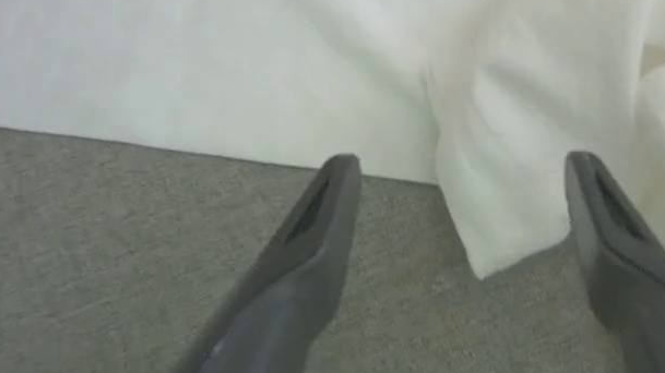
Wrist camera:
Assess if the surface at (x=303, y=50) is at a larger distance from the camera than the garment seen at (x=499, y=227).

Yes

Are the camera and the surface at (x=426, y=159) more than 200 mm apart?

No

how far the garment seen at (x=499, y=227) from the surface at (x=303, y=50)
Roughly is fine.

Roughly 82 mm.

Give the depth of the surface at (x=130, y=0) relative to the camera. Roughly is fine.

It's about 179 mm away.

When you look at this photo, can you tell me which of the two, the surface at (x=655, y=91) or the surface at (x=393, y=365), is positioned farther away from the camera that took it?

The surface at (x=393, y=365) is farther.

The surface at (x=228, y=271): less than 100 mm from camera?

No

